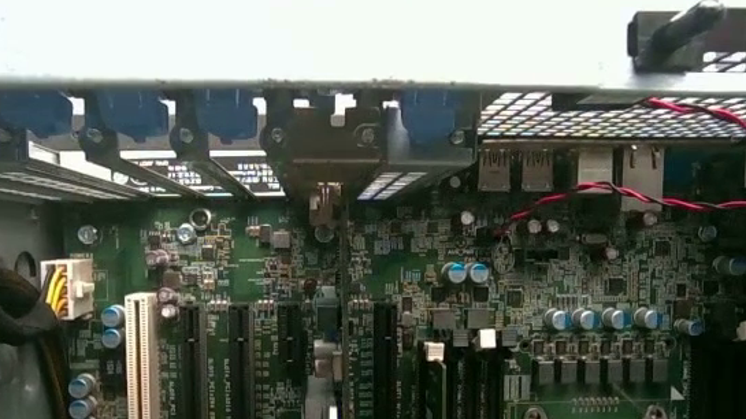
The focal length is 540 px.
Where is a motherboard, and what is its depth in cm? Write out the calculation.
Location: (501, 337)
Edge pixels: (68, 339), (691, 354)
Span in the image = sqrt((691 - 68)**2 + (354 - 339)**2) = 623 px
Actual span ~ 27.5 cm
Distance = focal length * actual span / span in the image = 540 * 27.5 / 623 = 23.8 cm
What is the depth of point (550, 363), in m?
0.234
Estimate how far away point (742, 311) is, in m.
0.238
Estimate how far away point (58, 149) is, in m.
0.124
